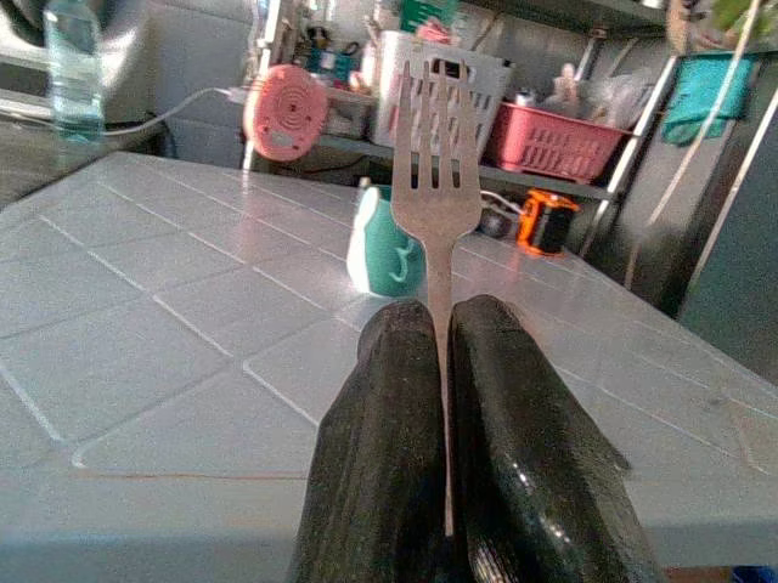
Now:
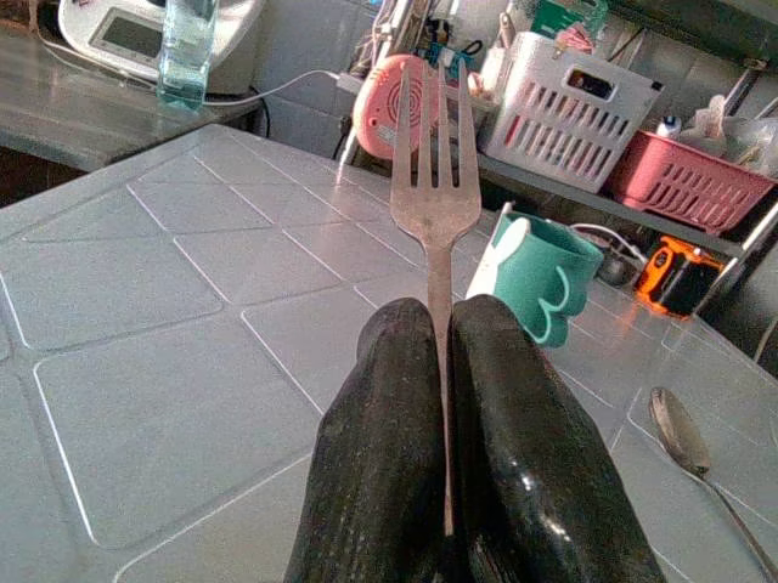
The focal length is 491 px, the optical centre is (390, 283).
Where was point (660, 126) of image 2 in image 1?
[518, 97]
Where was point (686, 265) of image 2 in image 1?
[548, 211]
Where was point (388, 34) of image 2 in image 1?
[263, 48]
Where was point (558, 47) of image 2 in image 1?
[417, 41]
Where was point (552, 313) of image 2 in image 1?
[406, 258]
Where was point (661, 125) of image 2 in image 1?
[519, 96]
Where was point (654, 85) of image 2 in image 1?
[505, 63]
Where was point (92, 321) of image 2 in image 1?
[30, 316]
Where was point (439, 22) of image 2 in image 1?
[316, 29]
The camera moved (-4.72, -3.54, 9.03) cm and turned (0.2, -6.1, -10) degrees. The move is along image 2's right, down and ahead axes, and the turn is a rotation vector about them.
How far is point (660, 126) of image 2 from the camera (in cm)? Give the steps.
In image 1: (518, 97)
Lens distortion: small
With the camera's turn undone = (518, 97) rotated by (-0.2, 6.1, 10) degrees = (607, 123)
Parallax in x = 607 - 660 = -53 px
Pixels from centre = 607 - 390 = 217 px
Depth = (focal length * move right - pixels from centre * move ahead) / parallax = (491 * (-4.72) - 217 * 9.03) / (-53) = (-2317.52 - 1959.51) / (-53) = -4277.03 / (-53) = 80.7 cm
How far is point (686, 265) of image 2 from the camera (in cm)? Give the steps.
In image 1: (548, 211)
Lens distortion: small
With the camera's turn undone = (548, 211) rotated by (-0.2, 6.1, 10) degrees = (618, 244)
Parallax in x = 618 - 686 = -68 px
Pixels from centre = 618 - 390 = 228 px
Depth = (focal length * move right - pixels from centre * move ahead) / parallax = (491 * (-4.72) - 228 * 9.03) / (-68) = (-2317.52 - 2058.84) / (-68) = -4376.36 / (-68) = 64.4 cm
